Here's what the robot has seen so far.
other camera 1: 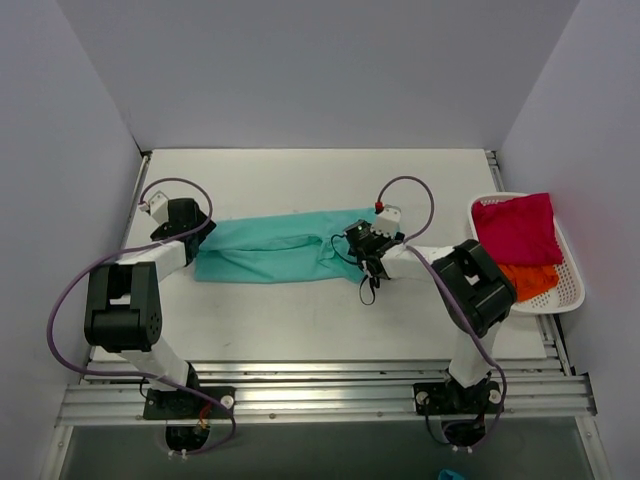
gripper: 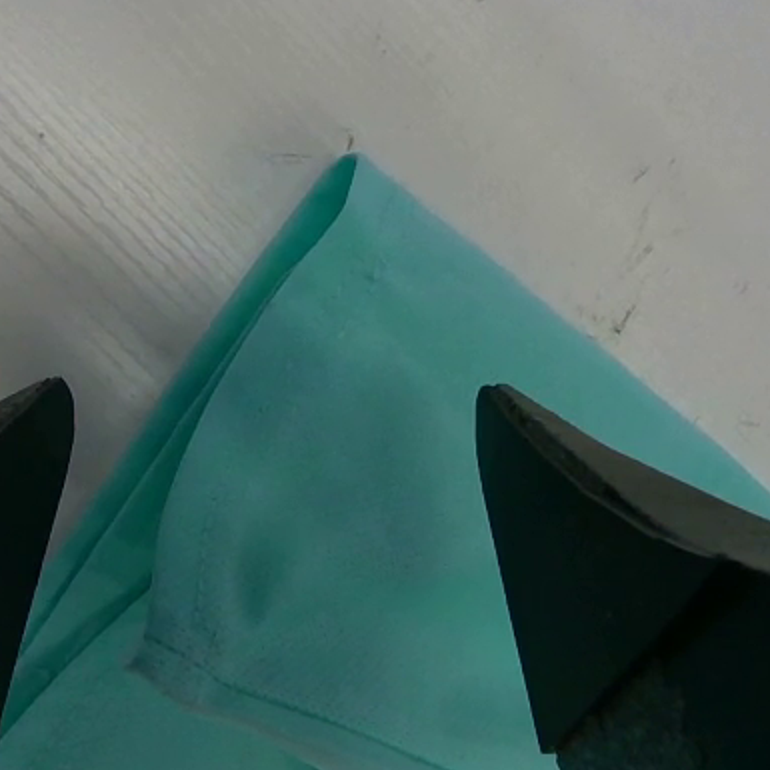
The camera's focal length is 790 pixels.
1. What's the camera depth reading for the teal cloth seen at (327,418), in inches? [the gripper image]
8 inches
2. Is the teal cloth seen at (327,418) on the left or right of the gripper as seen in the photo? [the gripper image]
right
